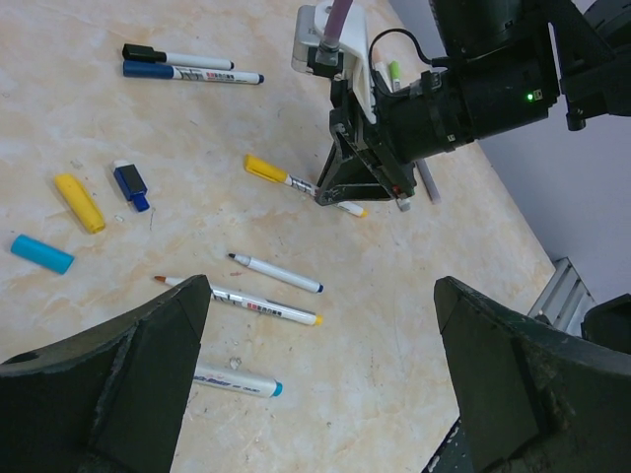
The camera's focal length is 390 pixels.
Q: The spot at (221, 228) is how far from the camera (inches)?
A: 12.3
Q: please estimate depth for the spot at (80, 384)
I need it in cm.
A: 7.1
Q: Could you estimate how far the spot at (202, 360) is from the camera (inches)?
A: 10.3
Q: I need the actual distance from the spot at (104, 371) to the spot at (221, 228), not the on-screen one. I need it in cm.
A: 23.8
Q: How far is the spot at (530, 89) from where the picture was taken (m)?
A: 0.248
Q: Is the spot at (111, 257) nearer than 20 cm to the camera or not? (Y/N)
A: N.
